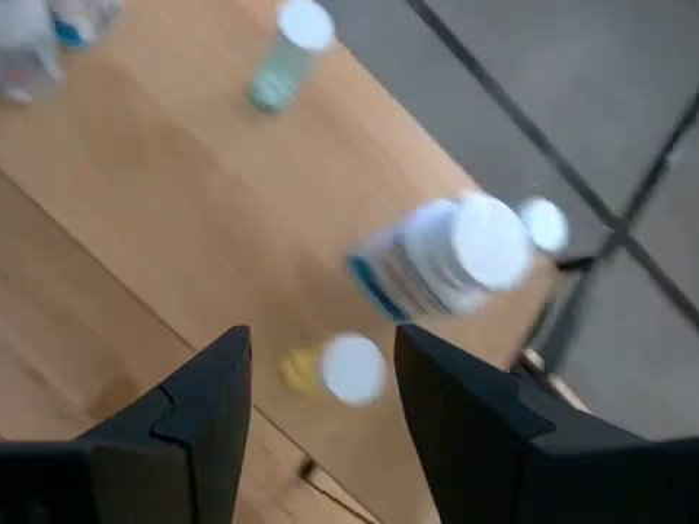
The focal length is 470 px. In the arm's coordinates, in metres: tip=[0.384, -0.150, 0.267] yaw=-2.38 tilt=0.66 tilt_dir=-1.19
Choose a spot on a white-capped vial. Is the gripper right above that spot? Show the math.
White-capped vial: at (303, 38)
Going straight down, the gripper lands at: (233, 362)
Error right in the image ≈ 0.016 m
Error up in the image ≈ 0.140 m
Image right, in the arm's axes = (cos(yaw), sin(yaw)) = (cos(-2.38), sin(-2.38)) = (-0.724, -0.690)
Image up, in the arm's axes = (-sin(yaw), cos(yaw)) = (0.690, -0.724)
Move = error right × image right + error up × image up = 0.016 × (-0.724, -0.690) + 0.140 × (0.690, -0.724) = (0.085, -0.112) m
Goal = tip + move = (0.384, -0.150) + (0.085, -0.112) = (0.469, -0.262) m
Length of the move = √(0.085² + (-0.112)²) = 0.141 m
Lined up (within 0.02 m)? 0.141 ≥ 0.02, so no
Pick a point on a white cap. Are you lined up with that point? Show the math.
White cap: at (353, 358)
Going straight down, the gripper lands at: (233, 362)
Error right in the image ≈ 0.036 m
Error up in the image ≈ 0.000 m
Image right, in the arm's axes = (cos(yaw), sin(yaw)) = (cos(-2.38), sin(-2.38)) = (-0.724, -0.690)
Image up, in the arm's axes = (-sin(yaw), cos(yaw)) = (0.690, -0.724)
Move = error right × image right + error up × image up = 0.036 × (-0.724, -0.690) + 0.000 × (0.690, -0.724) = (-0.026, -0.025) m
Goal = tip + move = (0.384, -0.150) + (-0.026, -0.025) = (0.358, -0.175) m
Length of the move = √((-0.026)² + (-0.025)²) = 0.036 m
Lined up (within 0.02 m)? 0.036 ≥ 0.02, so no
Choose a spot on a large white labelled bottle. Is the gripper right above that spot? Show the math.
Large white labelled bottle: at (6, 26)
Going straight down, the gripper lands at: (233, 362)
Error right in the image ≈ -0.105 m
Error up in the image ≈ 0.128 m
Image right, in the arm's axes = (cos(yaw), sin(yaw)) = (cos(-2.38), sin(-2.38)) = (-0.724, -0.690)
Image up, in the arm's axes = (-sin(yaw), cos(yaw)) = (0.690, -0.724)
Move = error right × image right + error up × image up = -0.105 × (-0.724, -0.690) + 0.128 × (0.690, -0.724) = (0.164, -0.020) m
Goal = tip + move = (0.384, -0.150) + (0.164, -0.020) = (0.548, -0.170) m
Length of the move = √(0.164² + (-0.020)²) = 0.165 m
Lined up (within 0.02 m)? 0.165 ≥ 0.02, so no
